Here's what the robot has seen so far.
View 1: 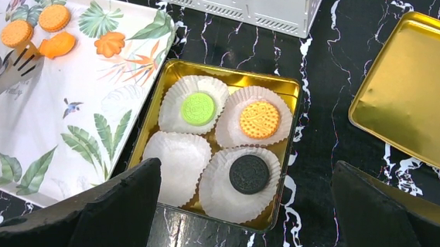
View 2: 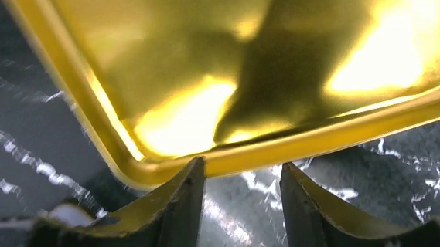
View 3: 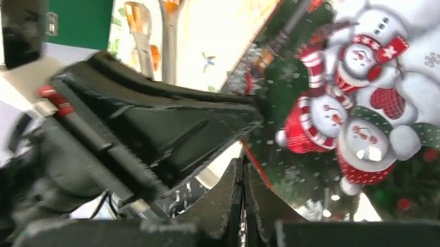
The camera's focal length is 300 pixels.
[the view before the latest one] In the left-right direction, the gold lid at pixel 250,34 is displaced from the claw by 0.4 cm to the right.
